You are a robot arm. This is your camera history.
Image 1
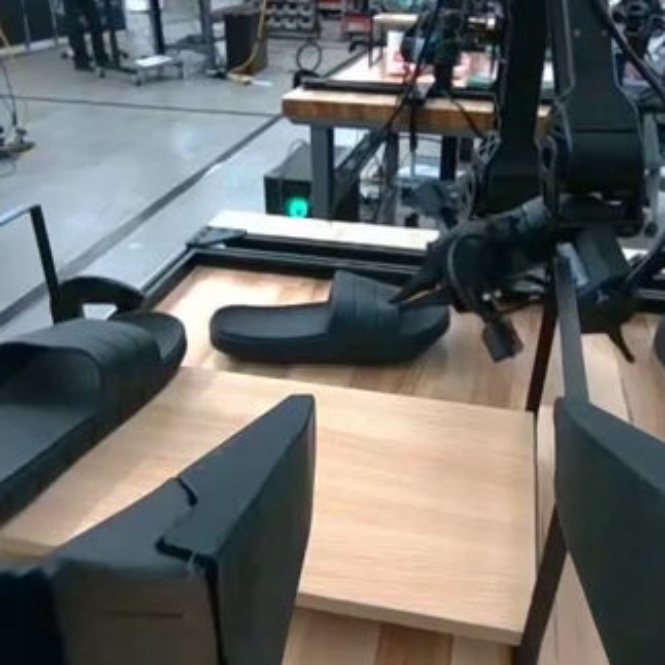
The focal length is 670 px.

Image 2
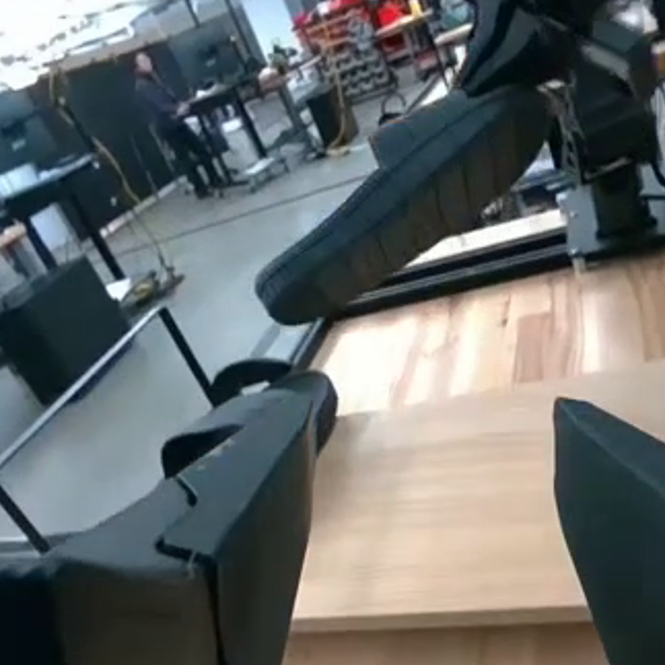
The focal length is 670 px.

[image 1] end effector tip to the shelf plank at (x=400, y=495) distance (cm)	36.2
